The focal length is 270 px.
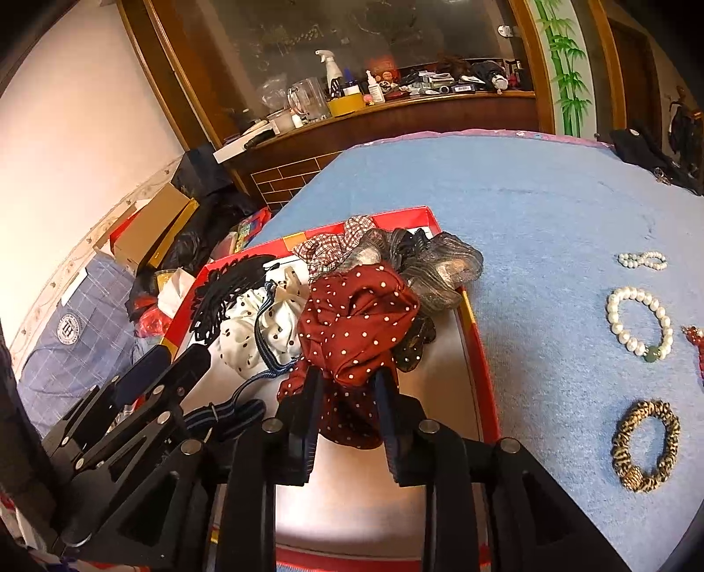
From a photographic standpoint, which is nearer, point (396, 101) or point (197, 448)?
point (197, 448)

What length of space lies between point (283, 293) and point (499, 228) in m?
0.210

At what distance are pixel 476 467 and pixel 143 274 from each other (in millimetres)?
1133

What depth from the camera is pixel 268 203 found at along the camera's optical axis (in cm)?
113.6

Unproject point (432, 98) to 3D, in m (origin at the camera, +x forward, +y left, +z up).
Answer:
(0.531, -0.223, 0.537)

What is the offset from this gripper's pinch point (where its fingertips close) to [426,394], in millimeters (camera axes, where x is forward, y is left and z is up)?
(19, -45, -17)

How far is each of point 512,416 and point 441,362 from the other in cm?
5.7

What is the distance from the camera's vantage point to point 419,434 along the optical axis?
0.074 meters

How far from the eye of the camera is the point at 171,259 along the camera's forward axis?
810 mm

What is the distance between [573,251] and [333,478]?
261 millimetres

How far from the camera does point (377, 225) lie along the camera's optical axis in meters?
0.250

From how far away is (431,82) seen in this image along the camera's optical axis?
1.742 feet

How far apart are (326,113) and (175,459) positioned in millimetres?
907

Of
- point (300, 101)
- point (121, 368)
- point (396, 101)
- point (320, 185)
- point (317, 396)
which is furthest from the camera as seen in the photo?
point (121, 368)

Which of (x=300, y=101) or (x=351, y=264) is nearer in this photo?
(x=351, y=264)

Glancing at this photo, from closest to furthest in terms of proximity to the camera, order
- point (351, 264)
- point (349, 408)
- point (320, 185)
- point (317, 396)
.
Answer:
1. point (317, 396)
2. point (349, 408)
3. point (351, 264)
4. point (320, 185)

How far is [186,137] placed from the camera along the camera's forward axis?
1007 millimetres

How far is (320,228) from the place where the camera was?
262 millimetres

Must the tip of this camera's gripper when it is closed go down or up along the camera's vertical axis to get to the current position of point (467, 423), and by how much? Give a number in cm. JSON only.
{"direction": "down", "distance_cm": 2.9}

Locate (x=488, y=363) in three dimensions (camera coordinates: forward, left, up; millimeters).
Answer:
(149, -88, -37)

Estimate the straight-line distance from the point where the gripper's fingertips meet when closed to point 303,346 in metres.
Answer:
0.028

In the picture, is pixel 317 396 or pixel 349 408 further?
pixel 349 408

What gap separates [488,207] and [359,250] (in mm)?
185

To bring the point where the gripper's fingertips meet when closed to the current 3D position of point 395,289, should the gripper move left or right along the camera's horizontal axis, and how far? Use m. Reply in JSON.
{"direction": "right", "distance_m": 0.019}

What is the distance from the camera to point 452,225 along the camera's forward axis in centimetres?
25.4

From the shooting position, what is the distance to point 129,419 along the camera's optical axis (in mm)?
85

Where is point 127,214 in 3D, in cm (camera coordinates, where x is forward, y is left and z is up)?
(98.3, 112.2, 45.7)
